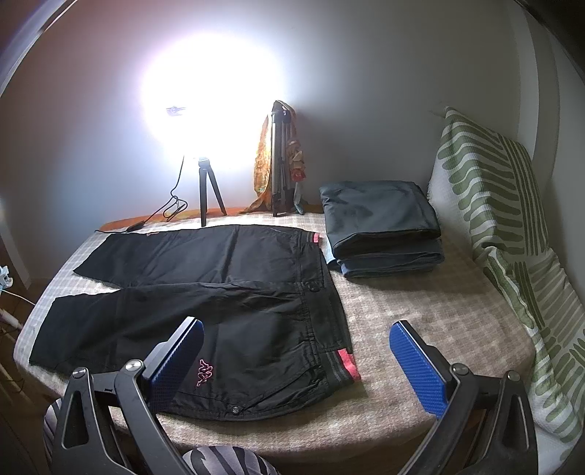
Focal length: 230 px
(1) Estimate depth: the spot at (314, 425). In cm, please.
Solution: 19.5
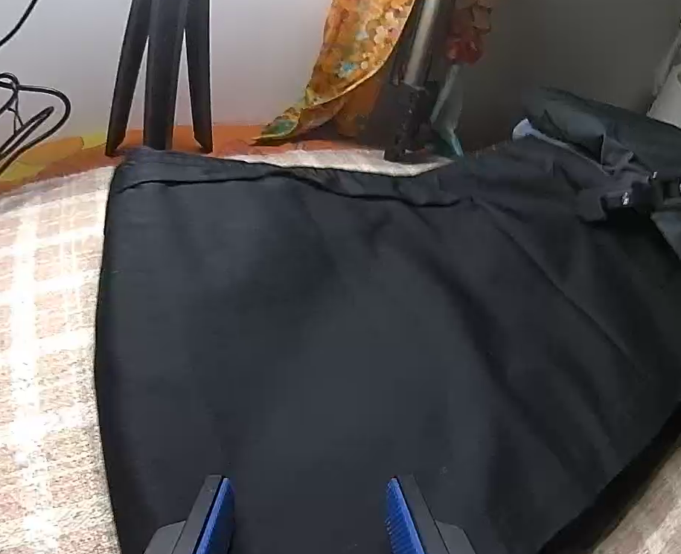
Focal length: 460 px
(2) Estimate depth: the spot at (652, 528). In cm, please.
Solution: 13.8
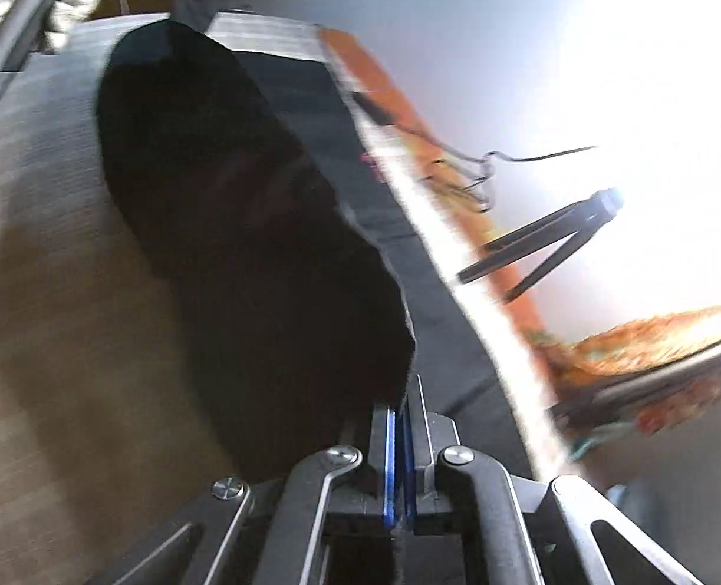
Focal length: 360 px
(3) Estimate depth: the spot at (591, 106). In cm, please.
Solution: 30.9
